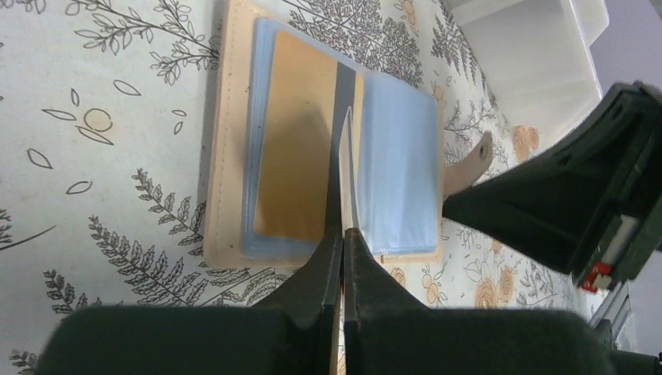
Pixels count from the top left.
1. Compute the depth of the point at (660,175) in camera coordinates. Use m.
0.171
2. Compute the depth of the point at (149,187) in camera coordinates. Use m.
0.131
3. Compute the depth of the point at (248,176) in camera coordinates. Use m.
0.151
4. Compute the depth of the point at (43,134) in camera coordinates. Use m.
0.112
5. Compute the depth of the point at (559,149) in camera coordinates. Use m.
0.211
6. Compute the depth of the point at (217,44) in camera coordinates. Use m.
0.153
